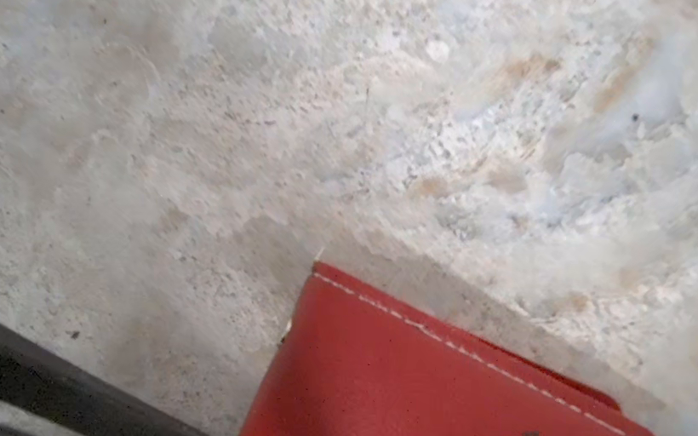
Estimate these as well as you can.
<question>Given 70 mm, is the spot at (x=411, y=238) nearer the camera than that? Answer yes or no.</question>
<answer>no</answer>
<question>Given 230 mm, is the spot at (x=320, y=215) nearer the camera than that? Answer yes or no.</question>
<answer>yes</answer>
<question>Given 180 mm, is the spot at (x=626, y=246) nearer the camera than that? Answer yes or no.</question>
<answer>yes</answer>
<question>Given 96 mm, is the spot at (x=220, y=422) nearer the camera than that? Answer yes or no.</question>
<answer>no</answer>
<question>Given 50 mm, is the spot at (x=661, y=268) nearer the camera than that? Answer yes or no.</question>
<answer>no</answer>
